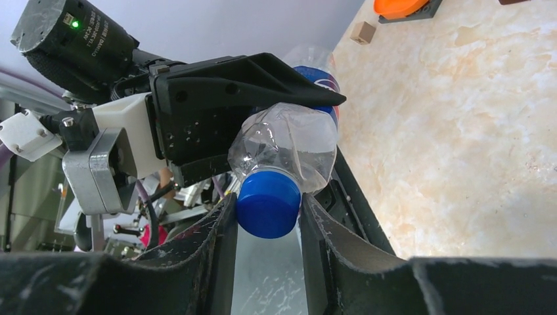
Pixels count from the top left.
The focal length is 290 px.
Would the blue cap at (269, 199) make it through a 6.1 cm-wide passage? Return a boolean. True
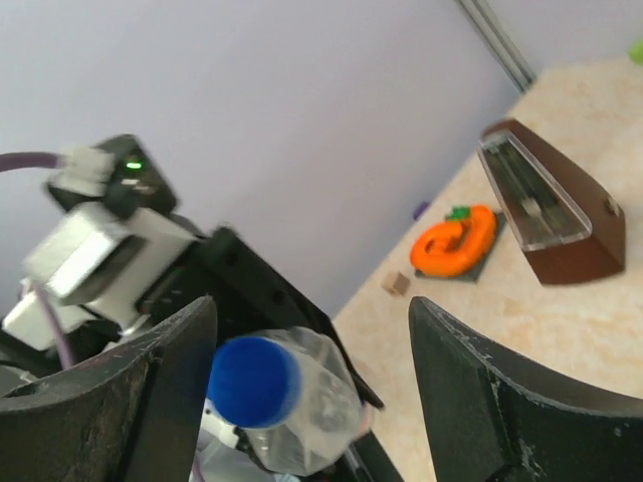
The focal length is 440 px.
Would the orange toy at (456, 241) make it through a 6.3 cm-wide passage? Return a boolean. False
